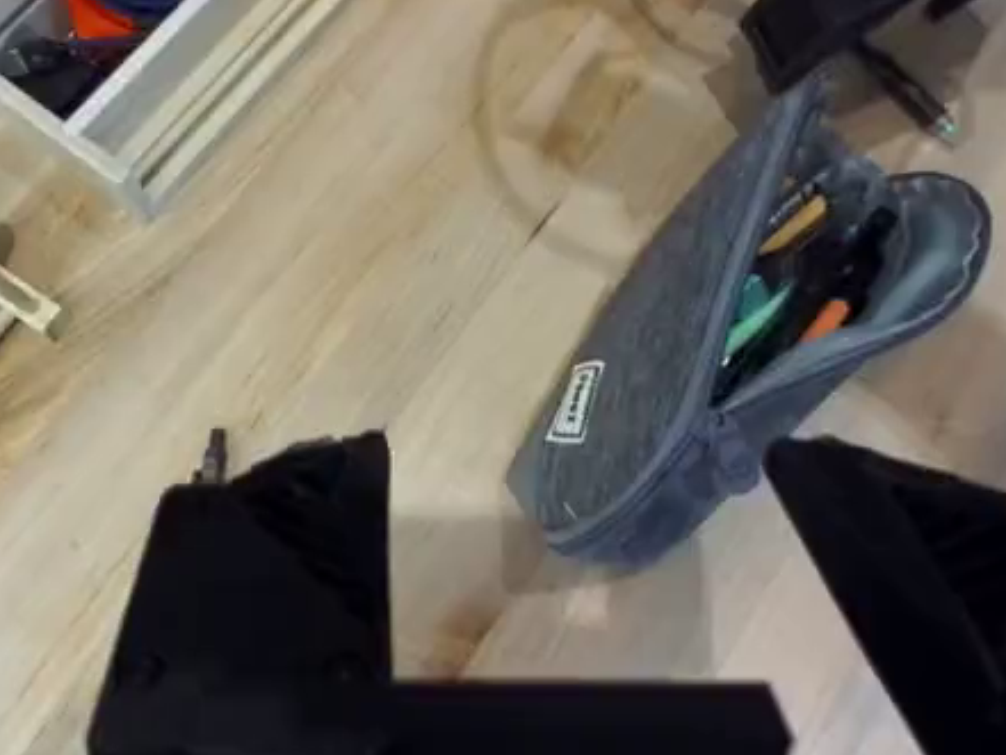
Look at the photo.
From where the picture was taken, the bag is about 12 inches away.
In reality, the bag is 4 inches wide.
The true length of the bag, not its pixel size, is 9 inches.
